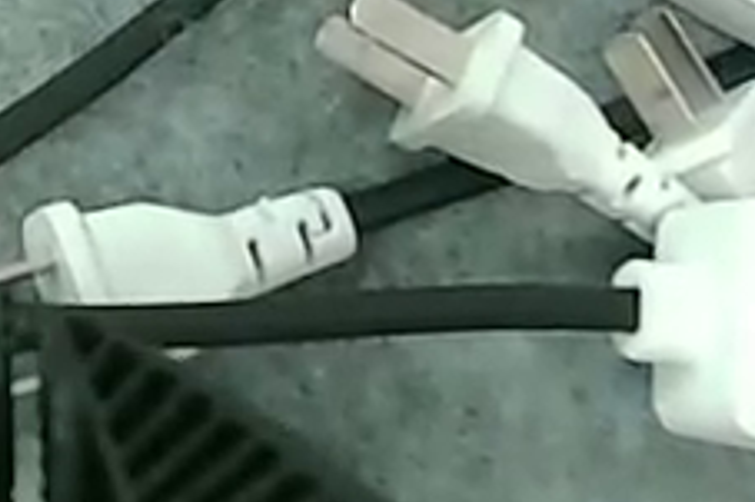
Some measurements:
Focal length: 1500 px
In a top-to-bottom list of what's in the photo, would the small white plug located at (164, 254) be placed ahead of the two-prong plug located at (487, 88)?
no
To shrink the gap between the two-prong plug located at (487, 88) and the small white plug located at (164, 254), which way in the picture should the two-prong plug located at (487, 88) be slid, left or right?
left
Which of the small white plug located at (164, 254) or the two-prong plug located at (487, 88) would a right-to-left scan of the image pass over second?
the small white plug
